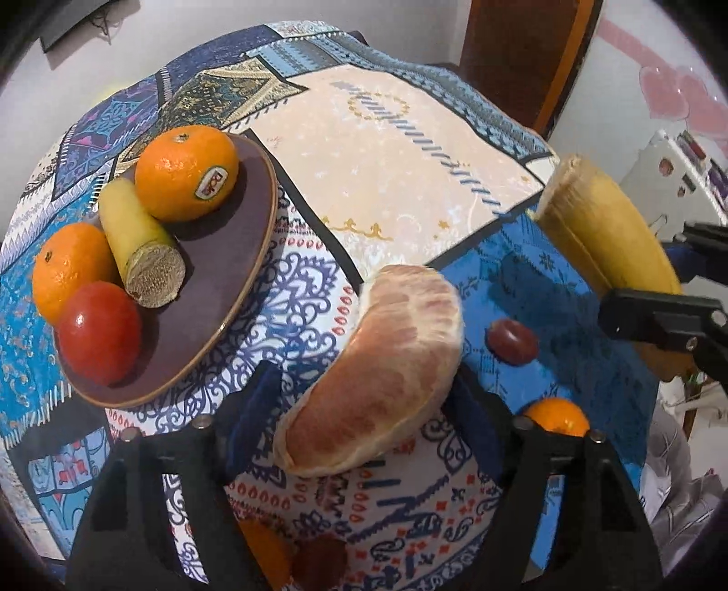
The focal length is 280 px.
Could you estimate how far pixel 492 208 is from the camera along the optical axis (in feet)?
0.52

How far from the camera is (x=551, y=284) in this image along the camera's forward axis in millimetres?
139

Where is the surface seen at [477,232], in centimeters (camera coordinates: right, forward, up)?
(6.5, 15.0, 3.5)

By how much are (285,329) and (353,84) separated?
0.24 metres

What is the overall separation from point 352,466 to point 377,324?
0.180 feet

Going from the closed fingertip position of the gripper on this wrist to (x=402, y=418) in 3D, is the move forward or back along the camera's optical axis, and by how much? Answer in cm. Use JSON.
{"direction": "back", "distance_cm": 4.3}

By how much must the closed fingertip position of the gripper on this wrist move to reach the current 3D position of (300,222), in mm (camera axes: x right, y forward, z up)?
(-35, 15, 73)

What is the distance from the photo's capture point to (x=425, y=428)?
10.4cm

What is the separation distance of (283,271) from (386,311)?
0.176 feet

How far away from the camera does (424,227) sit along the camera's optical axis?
0.490 ft

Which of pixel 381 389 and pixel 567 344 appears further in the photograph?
pixel 567 344

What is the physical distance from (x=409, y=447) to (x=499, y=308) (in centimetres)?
8.2

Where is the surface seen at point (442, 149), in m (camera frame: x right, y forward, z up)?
(0.056, 0.179, 0.105)

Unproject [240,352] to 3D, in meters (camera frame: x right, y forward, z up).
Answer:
(-0.055, 0.113, -0.026)

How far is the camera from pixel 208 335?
0.335 ft

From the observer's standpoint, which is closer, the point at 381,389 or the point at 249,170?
the point at 381,389

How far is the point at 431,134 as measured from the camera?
0.19 m

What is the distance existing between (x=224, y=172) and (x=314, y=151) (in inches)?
2.93

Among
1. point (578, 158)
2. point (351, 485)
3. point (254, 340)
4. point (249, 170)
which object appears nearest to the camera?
point (578, 158)

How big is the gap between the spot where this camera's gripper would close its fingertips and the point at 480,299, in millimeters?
67

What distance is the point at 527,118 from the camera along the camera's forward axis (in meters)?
1.21

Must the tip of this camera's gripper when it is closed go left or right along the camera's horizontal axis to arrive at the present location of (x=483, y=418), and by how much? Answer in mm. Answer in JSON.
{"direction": "right", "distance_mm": 38}

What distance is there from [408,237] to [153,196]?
13.7cm

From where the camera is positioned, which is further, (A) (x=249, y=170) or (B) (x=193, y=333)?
(A) (x=249, y=170)

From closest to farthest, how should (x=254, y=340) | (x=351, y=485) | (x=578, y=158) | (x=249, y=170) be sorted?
(x=578, y=158) < (x=351, y=485) < (x=254, y=340) < (x=249, y=170)

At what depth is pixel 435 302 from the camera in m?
0.11

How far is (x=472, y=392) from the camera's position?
0.292 ft
